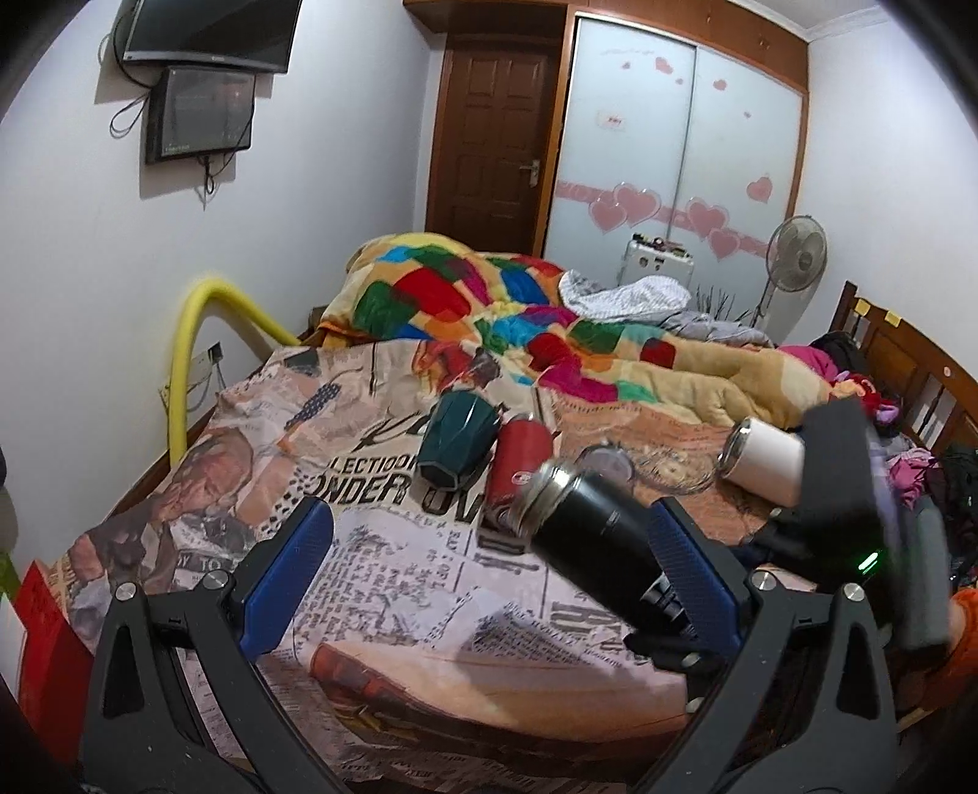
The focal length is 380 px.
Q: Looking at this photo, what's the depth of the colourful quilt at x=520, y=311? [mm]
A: ~975 millimetres
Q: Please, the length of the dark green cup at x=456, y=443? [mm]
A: ~102 millimetres
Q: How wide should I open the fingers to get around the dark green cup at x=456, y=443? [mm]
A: ~66 millimetres
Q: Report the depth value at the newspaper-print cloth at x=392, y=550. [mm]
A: ~309 millimetres
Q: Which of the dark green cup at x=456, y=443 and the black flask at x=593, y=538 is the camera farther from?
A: the dark green cup
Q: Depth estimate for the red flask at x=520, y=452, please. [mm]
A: ~351 millimetres
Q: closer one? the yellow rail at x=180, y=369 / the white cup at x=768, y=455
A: the white cup
